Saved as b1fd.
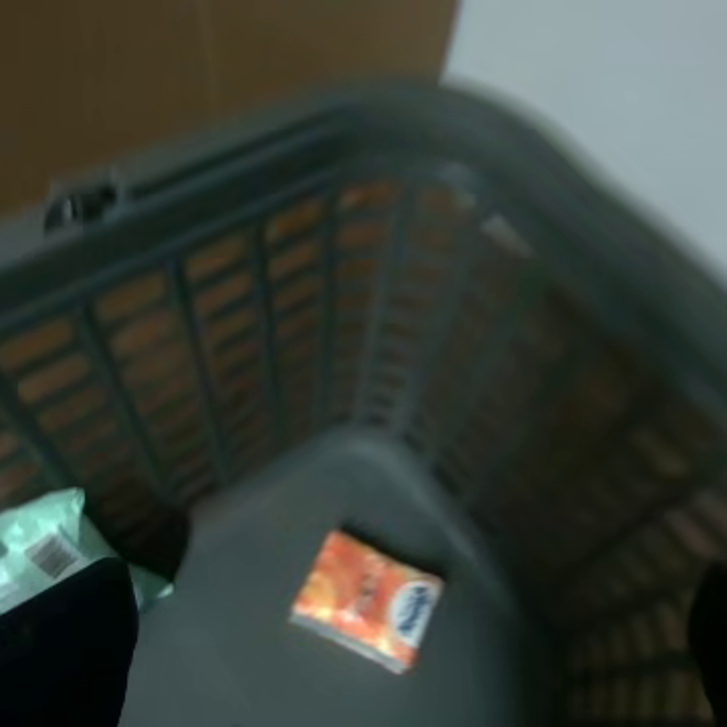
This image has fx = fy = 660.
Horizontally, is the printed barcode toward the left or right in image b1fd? left
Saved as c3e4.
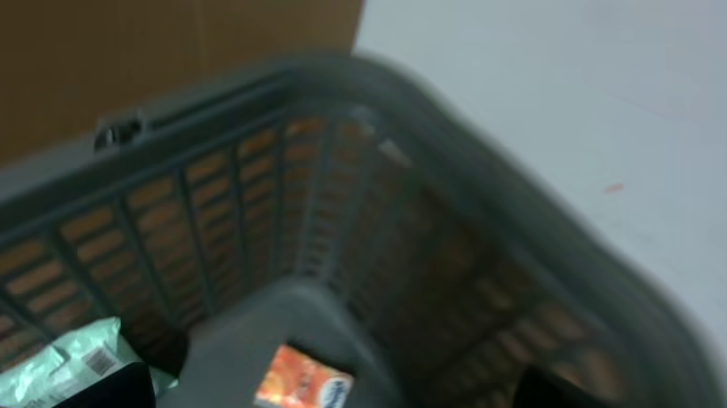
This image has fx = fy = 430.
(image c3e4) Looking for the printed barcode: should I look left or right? left
